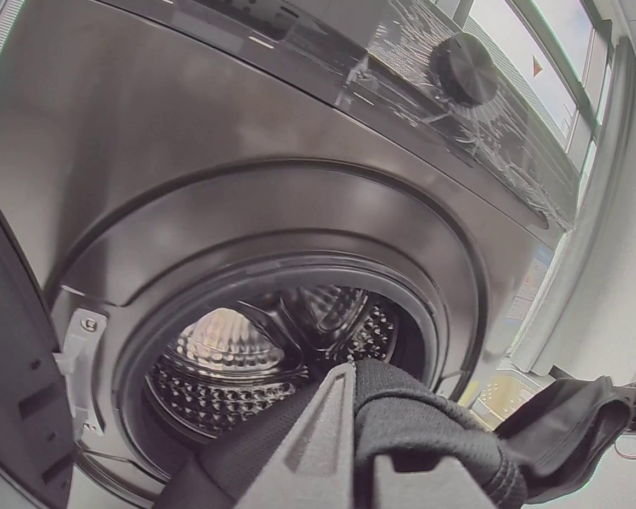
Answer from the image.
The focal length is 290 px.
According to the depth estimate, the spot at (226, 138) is 15.4 centimetres from the camera.
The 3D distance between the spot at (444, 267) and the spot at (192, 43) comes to 26.7 centimetres.
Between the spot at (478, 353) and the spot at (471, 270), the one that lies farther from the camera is the spot at (478, 353).
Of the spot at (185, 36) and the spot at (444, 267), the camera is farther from the spot at (444, 267).
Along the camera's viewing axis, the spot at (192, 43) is 12.6 centimetres out.
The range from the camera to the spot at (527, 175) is 23.4 centimetres.
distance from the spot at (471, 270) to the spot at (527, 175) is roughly 11.5 centimetres
